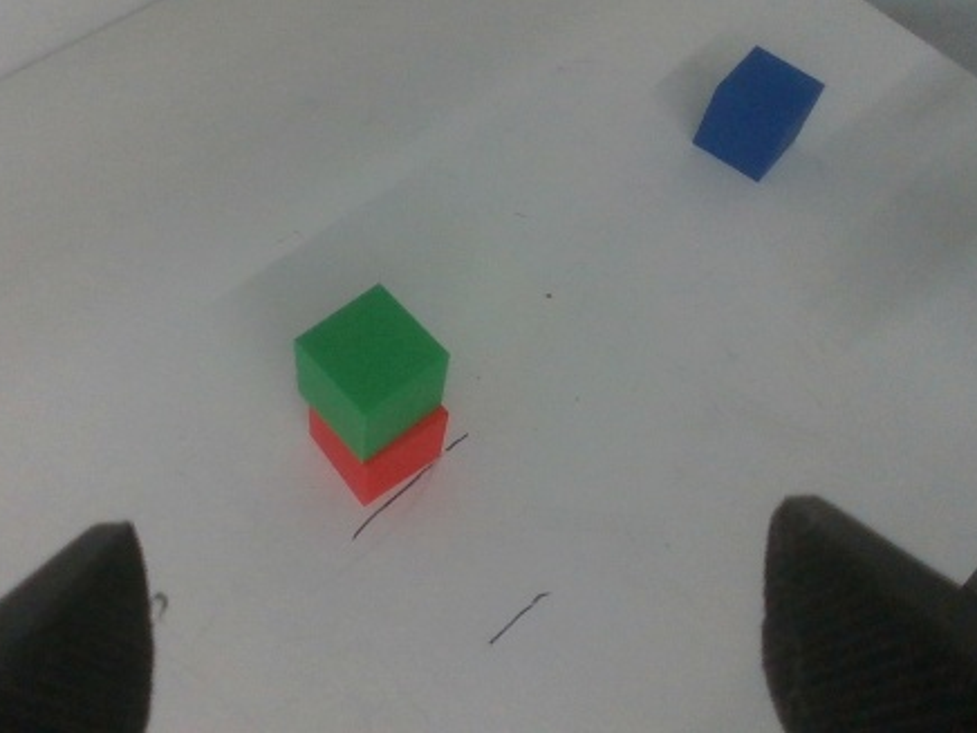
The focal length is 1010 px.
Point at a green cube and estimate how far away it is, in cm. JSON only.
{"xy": [373, 364], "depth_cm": 42.5}
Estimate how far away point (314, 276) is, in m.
0.593
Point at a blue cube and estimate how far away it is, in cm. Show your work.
Position in the image: (767, 95)
Edges: (715, 89), (796, 136)
Size in pixels = √((796 − 715)² + (136 − 89)²) = 94 px
Actual size ≈ 5.7 cm
Distance from the camera = focal length × actual size ÷ size in pixels = 1010 × 5.7 ÷ 94 = 61.2 cm
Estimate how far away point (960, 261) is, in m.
0.621
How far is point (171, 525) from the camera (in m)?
0.509
